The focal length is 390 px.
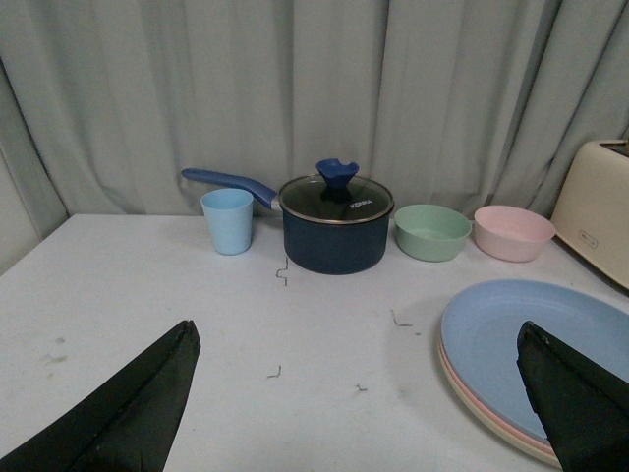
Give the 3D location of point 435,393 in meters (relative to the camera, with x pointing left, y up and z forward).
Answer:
(-0.122, -0.152, 0.391)

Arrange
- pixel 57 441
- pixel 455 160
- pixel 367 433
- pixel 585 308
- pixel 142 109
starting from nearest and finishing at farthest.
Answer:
pixel 57 441 < pixel 367 433 < pixel 585 308 < pixel 142 109 < pixel 455 160

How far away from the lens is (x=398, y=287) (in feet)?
1.786

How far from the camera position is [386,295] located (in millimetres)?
529

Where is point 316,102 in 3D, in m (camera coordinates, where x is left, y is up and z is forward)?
(-0.004, 0.202, 0.570)

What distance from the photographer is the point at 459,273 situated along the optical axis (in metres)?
0.576

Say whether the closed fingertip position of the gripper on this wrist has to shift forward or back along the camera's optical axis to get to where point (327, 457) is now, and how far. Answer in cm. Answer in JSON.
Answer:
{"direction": "forward", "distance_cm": 23.3}

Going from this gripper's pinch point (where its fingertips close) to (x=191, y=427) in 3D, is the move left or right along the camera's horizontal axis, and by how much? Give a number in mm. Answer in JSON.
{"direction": "left", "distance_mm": 122}

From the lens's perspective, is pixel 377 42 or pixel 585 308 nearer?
pixel 585 308

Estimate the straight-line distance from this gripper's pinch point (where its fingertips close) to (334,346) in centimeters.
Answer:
35.8

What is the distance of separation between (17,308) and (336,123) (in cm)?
49.9

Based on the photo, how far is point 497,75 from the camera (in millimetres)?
562

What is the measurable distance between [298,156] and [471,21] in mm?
302

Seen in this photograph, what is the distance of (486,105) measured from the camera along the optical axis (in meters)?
0.589

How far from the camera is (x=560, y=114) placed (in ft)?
1.936

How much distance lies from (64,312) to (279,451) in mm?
337

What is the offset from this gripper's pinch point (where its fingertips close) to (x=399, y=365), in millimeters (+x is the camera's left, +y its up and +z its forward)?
(-83, -112, 321)

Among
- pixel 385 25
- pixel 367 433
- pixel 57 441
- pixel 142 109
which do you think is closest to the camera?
pixel 57 441

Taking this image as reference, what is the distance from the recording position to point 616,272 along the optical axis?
538mm

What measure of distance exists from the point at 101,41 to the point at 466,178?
58.4 cm

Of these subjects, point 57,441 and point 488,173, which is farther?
point 488,173

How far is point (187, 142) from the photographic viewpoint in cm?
61.2

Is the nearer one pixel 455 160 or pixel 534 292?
pixel 534 292

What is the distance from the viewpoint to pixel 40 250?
0.610 metres

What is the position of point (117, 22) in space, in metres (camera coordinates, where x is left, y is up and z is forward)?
(0.256, 0.285, 0.504)

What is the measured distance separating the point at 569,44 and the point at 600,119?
0.435 feet

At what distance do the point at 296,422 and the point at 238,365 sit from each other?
93mm
